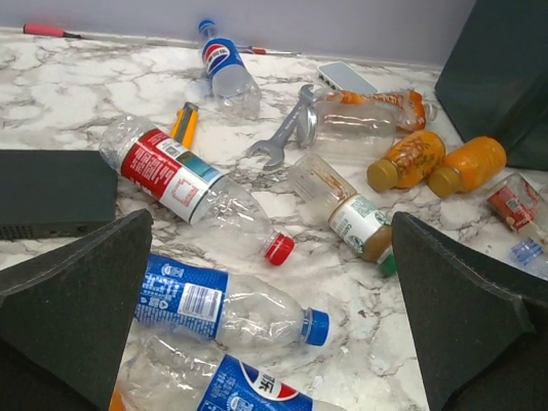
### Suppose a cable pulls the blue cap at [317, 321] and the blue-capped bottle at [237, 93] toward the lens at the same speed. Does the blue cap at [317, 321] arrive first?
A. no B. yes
B

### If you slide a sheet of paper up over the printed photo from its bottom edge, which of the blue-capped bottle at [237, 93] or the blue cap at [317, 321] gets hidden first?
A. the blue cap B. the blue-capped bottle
A

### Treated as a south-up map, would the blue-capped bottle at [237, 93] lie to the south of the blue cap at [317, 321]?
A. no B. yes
B

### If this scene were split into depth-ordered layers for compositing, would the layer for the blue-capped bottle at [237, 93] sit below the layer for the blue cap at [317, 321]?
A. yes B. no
A

